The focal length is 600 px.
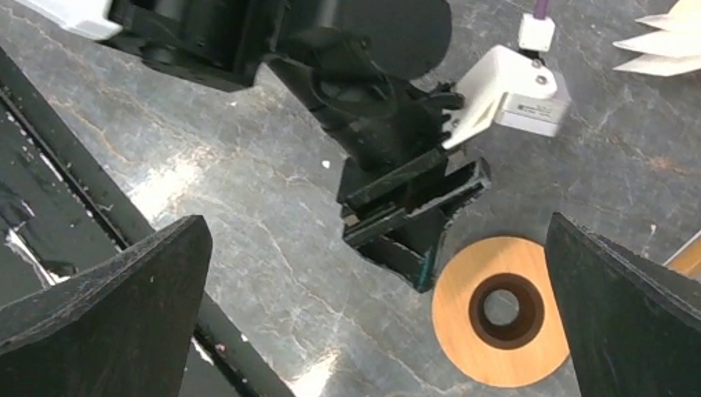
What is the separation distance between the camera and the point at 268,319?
52.2 centimetres

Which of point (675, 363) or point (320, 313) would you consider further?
point (320, 313)

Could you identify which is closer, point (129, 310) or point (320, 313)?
point (129, 310)

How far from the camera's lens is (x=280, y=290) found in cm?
52.2

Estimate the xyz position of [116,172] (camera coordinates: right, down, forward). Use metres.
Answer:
(-0.206, -0.023, 0.537)

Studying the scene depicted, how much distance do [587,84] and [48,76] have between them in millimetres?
483

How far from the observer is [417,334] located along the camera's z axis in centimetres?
51.3

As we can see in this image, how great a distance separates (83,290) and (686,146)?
528 mm

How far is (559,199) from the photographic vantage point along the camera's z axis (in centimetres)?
50.8

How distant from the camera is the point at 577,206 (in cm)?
50.7

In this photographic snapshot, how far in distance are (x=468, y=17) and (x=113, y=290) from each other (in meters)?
0.477

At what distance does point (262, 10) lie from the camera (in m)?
0.295

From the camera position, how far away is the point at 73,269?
1.749ft

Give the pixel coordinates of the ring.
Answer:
(456, 316)

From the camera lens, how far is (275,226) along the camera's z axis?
0.525 m

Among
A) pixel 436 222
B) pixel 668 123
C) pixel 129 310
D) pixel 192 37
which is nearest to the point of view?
pixel 129 310

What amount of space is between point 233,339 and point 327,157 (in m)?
0.177

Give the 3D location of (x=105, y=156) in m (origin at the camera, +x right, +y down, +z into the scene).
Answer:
(-0.216, -0.038, 0.538)
